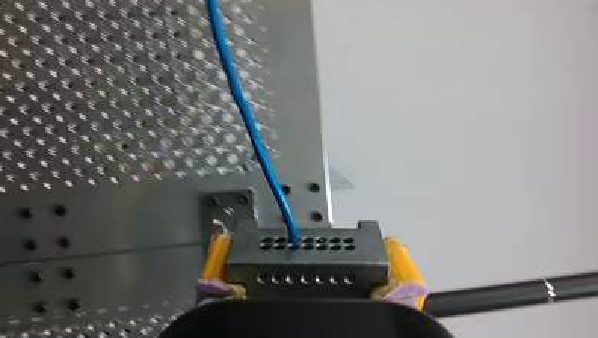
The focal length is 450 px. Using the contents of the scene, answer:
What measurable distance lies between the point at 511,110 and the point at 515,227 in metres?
0.128

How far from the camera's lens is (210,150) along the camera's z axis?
0.442 m

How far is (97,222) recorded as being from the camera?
433 mm

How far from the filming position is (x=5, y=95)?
416mm

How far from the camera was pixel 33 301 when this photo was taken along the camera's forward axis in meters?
0.429

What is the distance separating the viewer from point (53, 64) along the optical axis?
1.378ft

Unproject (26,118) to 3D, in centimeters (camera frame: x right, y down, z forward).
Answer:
(-24.8, -4.6, 41.9)

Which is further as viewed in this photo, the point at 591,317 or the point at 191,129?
the point at 591,317

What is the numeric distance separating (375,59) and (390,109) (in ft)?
0.173

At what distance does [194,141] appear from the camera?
0.440 meters

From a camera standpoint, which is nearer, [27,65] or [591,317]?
[27,65]

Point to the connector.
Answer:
[305, 255]

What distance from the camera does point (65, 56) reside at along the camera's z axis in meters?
0.421

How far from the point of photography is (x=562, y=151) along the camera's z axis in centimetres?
50.1

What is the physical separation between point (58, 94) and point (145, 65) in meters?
0.083

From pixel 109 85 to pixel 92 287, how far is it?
19.2 cm

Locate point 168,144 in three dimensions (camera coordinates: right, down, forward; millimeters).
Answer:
(-125, -24, 439)

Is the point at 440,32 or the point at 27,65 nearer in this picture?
the point at 27,65
